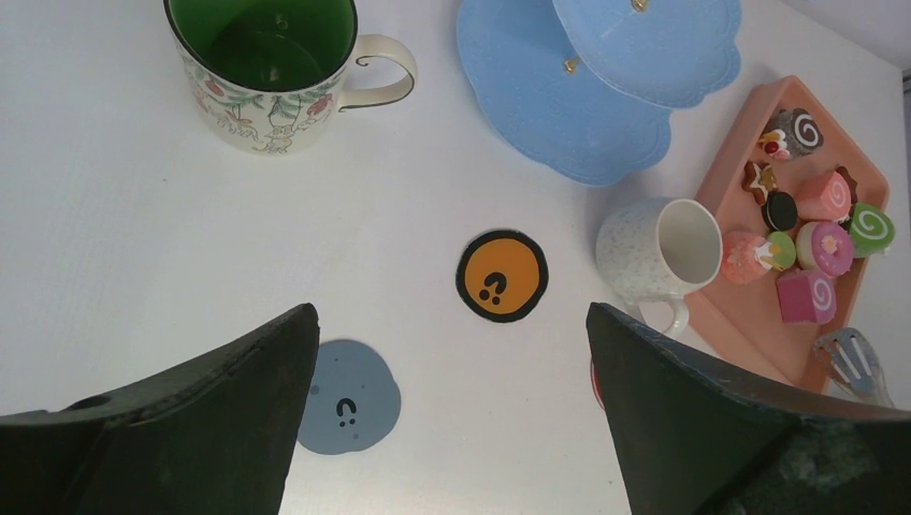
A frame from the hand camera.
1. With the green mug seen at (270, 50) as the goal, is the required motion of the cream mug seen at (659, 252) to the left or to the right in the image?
left
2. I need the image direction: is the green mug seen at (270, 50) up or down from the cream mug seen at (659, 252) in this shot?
up
